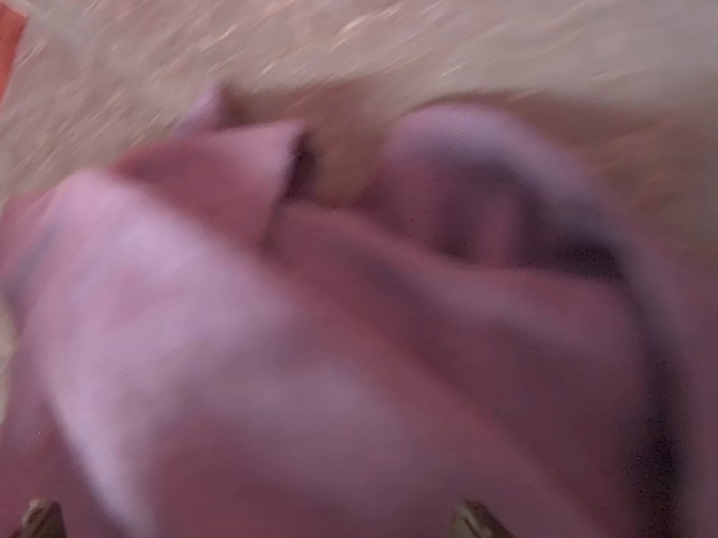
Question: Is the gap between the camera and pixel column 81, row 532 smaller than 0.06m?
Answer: no

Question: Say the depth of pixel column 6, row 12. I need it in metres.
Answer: Estimated at 0.572m.

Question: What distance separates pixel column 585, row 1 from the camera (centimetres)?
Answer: The depth is 20.5cm.

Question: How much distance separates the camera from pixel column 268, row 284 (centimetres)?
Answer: Approximately 13.2cm.

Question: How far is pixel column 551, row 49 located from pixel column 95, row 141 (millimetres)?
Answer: I get 339mm.

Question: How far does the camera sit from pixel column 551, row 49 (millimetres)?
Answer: About 206mm.

